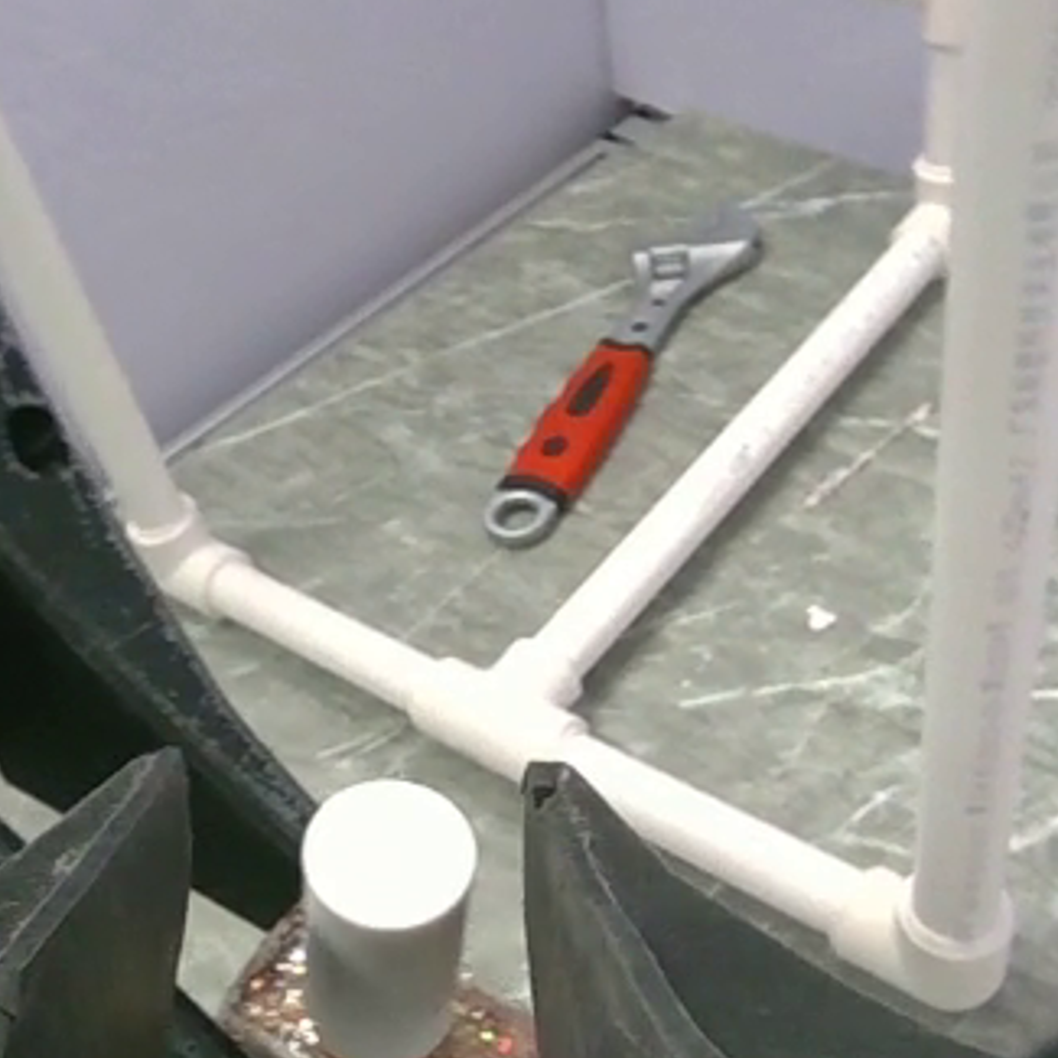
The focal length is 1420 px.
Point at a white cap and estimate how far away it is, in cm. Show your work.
Position in the image: (389, 854)
Edge pixels: (307, 926), (463, 926)
Apparent span = 463 − 307 = 156 px
Physical span ≈ 1.4 cm
Depth = focal length × physical span ÷ apparent span = 1420 × 1.4 ÷ 156 = 12.7 cm
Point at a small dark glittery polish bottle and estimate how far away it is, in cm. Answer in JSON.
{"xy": [398, 1053], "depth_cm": 15.1}
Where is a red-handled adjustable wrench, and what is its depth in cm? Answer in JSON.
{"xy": [685, 268], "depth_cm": 73.4}
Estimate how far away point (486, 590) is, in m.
0.630
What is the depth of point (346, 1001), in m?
0.141
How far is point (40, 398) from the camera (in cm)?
16.1
